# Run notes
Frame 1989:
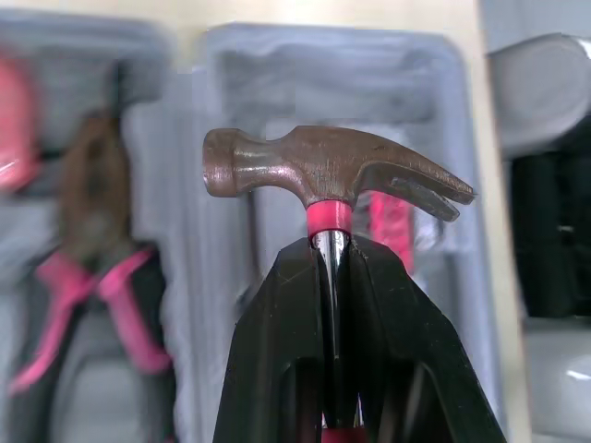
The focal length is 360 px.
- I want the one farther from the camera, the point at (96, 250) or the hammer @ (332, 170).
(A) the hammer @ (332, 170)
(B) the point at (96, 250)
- (B)
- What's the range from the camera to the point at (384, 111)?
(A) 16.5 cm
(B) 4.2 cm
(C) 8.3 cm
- (A)
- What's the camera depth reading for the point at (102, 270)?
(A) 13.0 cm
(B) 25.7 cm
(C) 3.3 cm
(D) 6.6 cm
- (A)
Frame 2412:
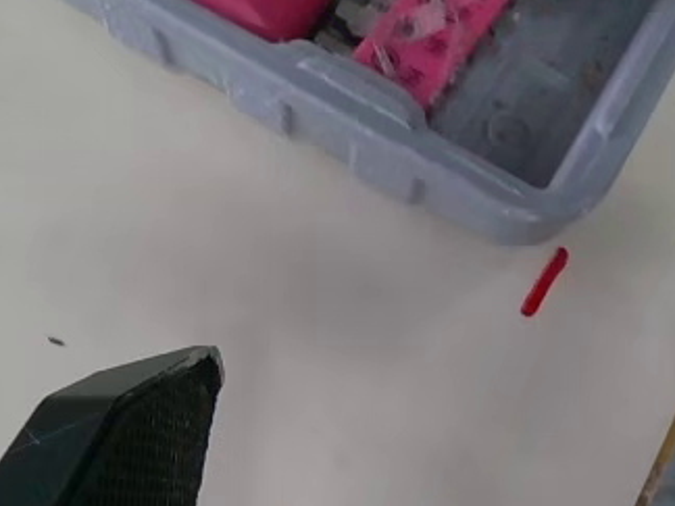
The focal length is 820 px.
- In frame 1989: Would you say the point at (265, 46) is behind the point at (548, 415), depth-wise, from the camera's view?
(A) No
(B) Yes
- (A)
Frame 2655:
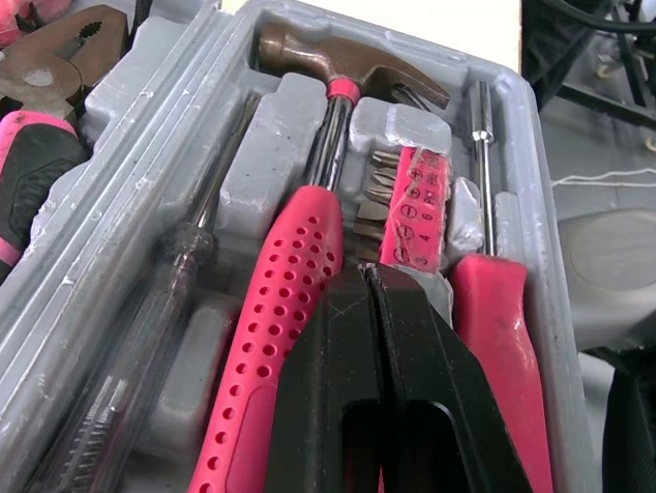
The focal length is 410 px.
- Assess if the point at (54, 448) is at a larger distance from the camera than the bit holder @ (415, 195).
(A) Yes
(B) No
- (B)
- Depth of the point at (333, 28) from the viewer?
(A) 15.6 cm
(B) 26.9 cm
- (A)
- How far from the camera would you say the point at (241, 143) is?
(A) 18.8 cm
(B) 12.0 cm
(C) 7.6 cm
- (B)
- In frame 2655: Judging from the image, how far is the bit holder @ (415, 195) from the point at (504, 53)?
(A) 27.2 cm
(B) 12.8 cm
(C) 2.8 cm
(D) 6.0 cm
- (B)
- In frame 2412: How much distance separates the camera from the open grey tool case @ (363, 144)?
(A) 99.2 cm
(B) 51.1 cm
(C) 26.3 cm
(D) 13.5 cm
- (D)
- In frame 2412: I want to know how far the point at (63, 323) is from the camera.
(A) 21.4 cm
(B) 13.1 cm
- (B)
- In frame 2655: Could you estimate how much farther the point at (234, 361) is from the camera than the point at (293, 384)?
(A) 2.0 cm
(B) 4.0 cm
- (A)
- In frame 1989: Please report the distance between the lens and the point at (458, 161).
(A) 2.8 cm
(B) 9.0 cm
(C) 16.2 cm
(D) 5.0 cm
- (C)
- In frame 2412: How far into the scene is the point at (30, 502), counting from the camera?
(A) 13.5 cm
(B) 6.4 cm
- (B)
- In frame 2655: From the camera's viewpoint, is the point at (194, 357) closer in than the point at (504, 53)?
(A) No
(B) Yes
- (B)
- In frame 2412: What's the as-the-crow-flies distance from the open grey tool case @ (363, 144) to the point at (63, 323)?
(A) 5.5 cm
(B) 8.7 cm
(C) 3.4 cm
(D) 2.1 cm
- (A)
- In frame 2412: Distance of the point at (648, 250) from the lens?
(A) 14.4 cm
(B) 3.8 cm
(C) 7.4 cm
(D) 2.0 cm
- (A)
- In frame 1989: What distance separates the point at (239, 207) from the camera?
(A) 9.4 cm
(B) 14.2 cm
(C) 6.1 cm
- (B)
